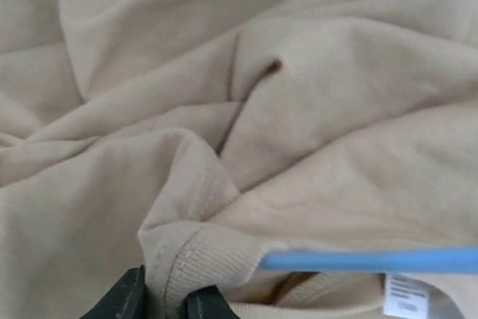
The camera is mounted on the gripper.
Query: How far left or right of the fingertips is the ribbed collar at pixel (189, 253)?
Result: From here, 0.6cm right.
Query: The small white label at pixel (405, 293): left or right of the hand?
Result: The small white label at pixel (405, 293)? right.
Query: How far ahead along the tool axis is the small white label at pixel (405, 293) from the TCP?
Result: Still 2.3cm.
